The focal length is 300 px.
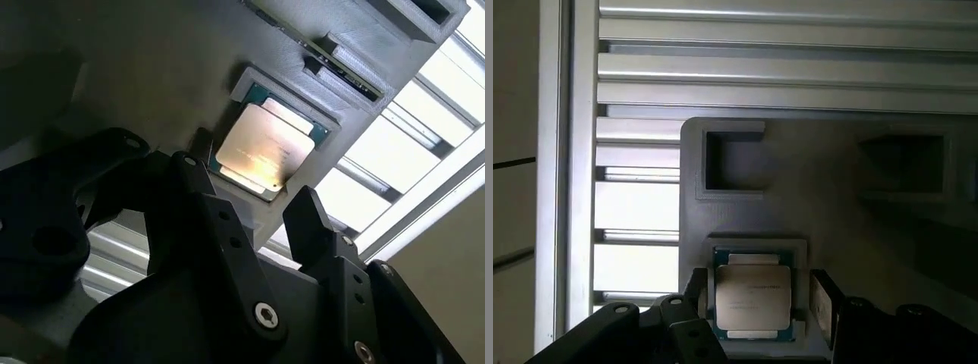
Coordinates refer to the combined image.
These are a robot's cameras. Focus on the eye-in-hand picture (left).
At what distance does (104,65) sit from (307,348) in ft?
0.49

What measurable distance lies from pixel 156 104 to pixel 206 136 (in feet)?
0.10

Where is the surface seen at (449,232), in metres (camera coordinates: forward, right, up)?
(0.234, 0.164, -0.040)

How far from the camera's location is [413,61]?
0.14 m

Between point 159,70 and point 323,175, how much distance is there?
0.355 ft

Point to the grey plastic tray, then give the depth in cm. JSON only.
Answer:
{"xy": [152, 68], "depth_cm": 14.9}

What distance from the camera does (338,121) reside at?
6.35 inches

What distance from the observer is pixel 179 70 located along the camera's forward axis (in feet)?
0.49

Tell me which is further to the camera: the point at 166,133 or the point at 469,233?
the point at 469,233

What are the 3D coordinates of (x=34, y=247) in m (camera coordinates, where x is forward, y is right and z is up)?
(0.057, -0.040, -0.013)

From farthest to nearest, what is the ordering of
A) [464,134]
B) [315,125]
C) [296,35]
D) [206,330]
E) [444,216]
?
[444,216], [464,134], [315,125], [296,35], [206,330]

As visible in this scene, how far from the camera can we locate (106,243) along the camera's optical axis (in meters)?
0.22

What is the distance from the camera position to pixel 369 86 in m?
0.13

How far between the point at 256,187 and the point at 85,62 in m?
0.11

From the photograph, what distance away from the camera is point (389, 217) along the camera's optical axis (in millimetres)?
206

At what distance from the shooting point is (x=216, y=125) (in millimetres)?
164

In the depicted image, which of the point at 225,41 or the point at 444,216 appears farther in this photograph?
the point at 444,216

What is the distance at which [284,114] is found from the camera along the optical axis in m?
0.15
